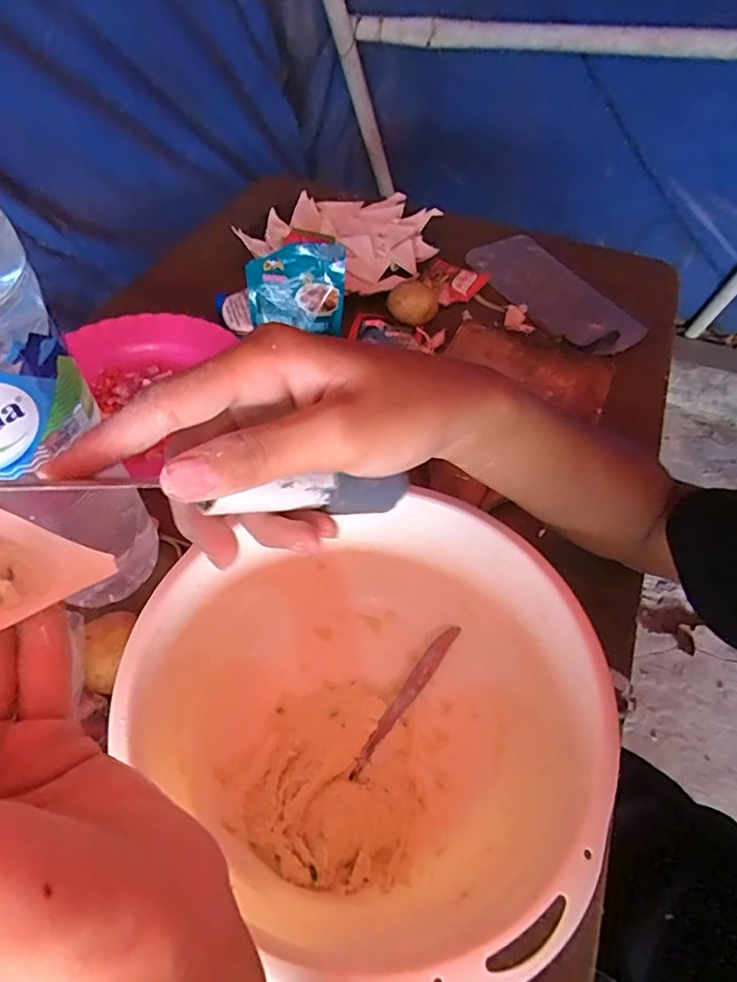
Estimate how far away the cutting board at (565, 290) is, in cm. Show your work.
Edge pixels: (486, 245), (624, 351)
Real size ≈ 20.5 cm
Apparent size = √((624 − 486)² + (351 − 245)²) = 174 px
Focal length ≈ 560 px
Distance = focal length × real size / apparent size = 560 × 20.5 / 174 = 66.0 cm
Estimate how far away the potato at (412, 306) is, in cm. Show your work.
Edge pixels: (386, 302), (439, 302)
Real size ≈ 5.8 cm
Apparent size = 439 − 386 = 53 px
Distance = focal length × real size / apparent size = 560 × 5.8 / 53 = 61.3 cm
